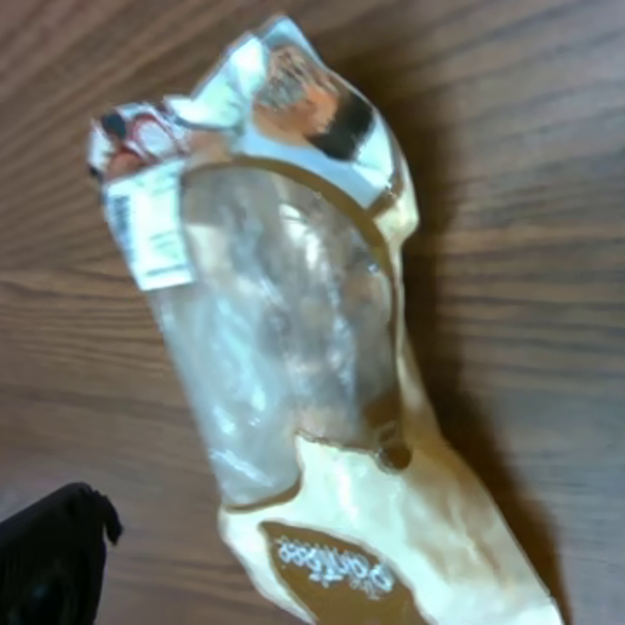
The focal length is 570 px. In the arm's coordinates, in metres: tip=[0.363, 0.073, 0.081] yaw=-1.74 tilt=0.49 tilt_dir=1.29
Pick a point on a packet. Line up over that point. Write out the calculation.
Packet: at (252, 171)
Spot straight below the gripper: (525, 327)
Error right in the image: about -0.069 m
Error up in the image: about 0.046 m
Image right, in the arm's axes = (cos(yaw), sin(yaw)) = (cos(-1.74), sin(-1.74)) = (-0.168, -0.986)
Image up, in the arm's axes = (-sin(yaw), cos(yaw)) = (0.986, -0.168)
Move = error right * image right + error up * image up = -0.069 * (-0.168, -0.986) + 0.046 * (0.986, -0.168) = (0.057, 0.060) m
Target = tip + move = (0.363, 0.073) + (0.057, 0.060) = (0.420, 0.133) m
Length of the move = sqrt(0.057^2 + 0.060^2) = 0.083 m
Lined up before moving (within 0.02 m)? 0.083 >= 0.02, so no
